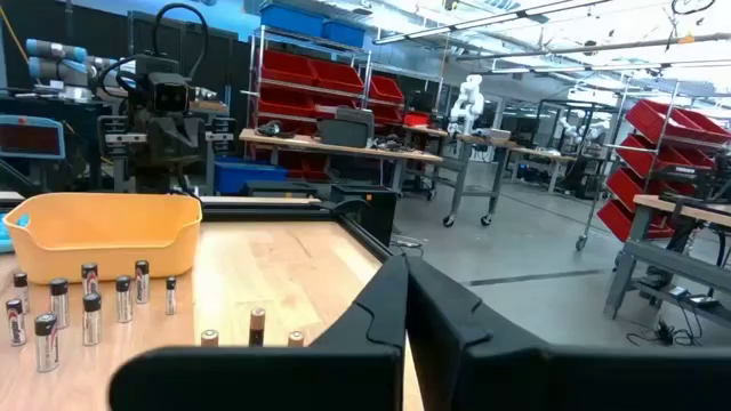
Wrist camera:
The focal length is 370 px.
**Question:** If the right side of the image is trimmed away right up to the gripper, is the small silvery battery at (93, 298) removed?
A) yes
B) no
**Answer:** B)

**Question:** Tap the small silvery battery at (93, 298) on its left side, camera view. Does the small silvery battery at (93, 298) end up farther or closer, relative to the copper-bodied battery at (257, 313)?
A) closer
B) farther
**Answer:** A)

